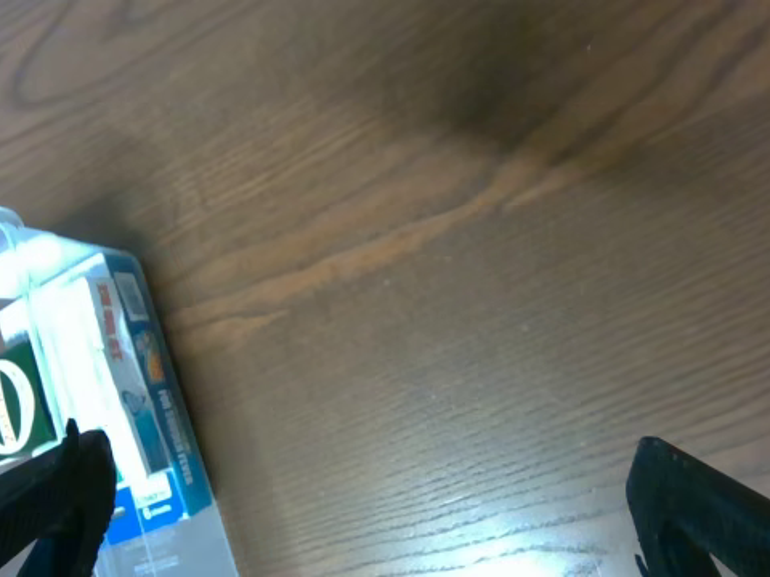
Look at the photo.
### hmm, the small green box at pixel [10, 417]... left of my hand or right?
left

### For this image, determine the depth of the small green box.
about 305 mm

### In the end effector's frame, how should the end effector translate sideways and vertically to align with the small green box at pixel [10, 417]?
left: 214 mm / down: 126 mm

